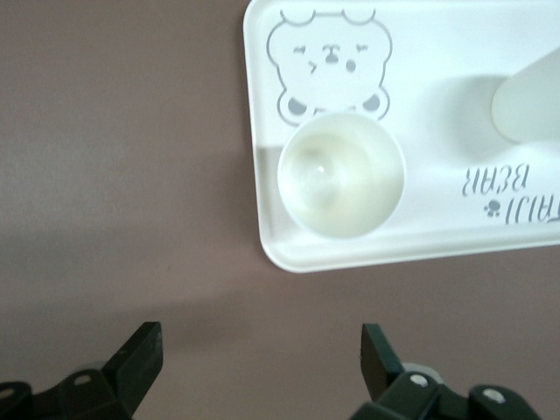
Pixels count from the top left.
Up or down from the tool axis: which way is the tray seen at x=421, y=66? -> up
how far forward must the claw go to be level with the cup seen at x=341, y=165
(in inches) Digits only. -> 5.0
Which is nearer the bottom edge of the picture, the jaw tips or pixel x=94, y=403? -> pixel x=94, y=403
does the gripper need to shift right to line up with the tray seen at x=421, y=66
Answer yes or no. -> yes
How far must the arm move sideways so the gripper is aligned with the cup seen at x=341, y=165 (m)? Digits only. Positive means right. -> +0.059
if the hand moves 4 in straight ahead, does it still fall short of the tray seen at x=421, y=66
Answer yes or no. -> yes
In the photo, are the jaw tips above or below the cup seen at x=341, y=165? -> below
